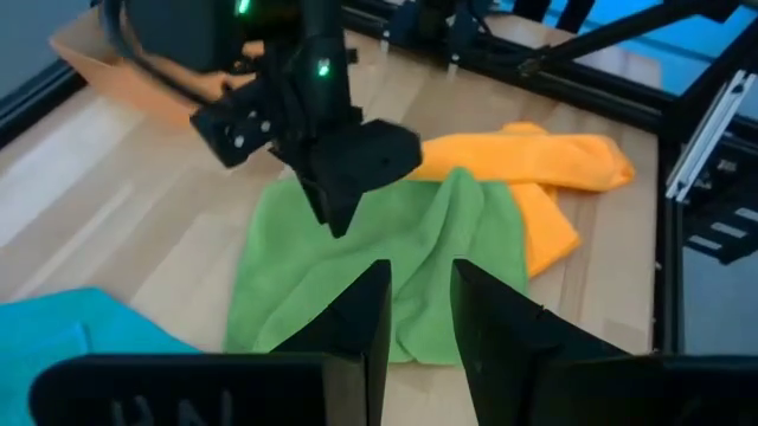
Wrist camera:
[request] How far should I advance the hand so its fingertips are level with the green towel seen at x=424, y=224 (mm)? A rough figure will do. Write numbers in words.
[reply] two hundred seventy-four millimetres
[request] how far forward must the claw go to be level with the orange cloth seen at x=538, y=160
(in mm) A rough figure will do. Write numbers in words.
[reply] three hundred twenty-four millimetres
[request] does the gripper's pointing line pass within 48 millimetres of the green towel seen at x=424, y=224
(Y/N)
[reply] N
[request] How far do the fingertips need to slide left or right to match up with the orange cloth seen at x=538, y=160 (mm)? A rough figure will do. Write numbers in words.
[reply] right: one hundred sixty-two millimetres
